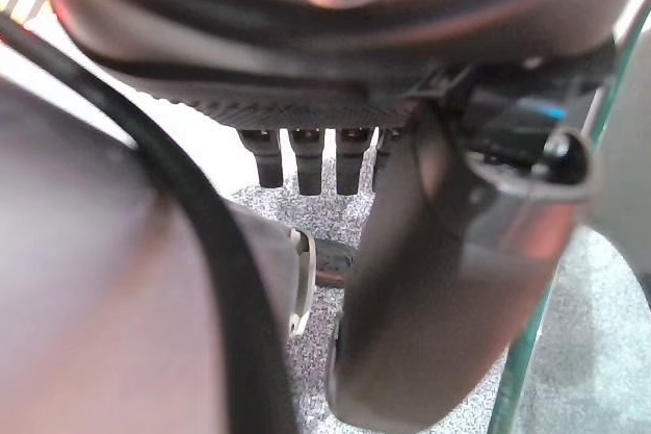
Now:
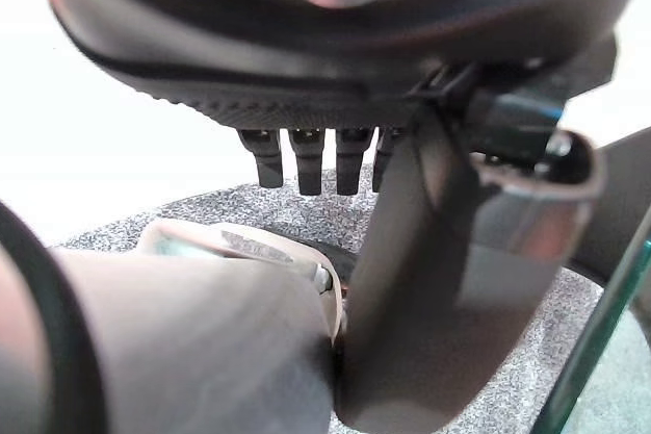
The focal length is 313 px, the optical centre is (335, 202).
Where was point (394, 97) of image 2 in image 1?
on the gripper
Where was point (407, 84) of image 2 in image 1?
on the gripper
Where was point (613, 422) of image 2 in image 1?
[630, 365]
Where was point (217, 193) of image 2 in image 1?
hidden
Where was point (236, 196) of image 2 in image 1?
hidden
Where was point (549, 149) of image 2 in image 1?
on the gripper
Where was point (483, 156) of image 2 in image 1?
on the gripper
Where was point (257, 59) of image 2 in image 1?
on the gripper
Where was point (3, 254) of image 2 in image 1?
out of view
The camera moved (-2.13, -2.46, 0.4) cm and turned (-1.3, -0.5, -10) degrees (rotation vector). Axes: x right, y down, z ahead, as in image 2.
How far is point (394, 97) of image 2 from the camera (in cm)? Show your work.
Match in image 1: it moves with the camera, so can't triangulate
Estimated depth ≈ 6.5 cm
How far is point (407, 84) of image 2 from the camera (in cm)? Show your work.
Match in image 1: it moves with the camera, so can't triangulate
Estimated depth ≈ 6.1 cm
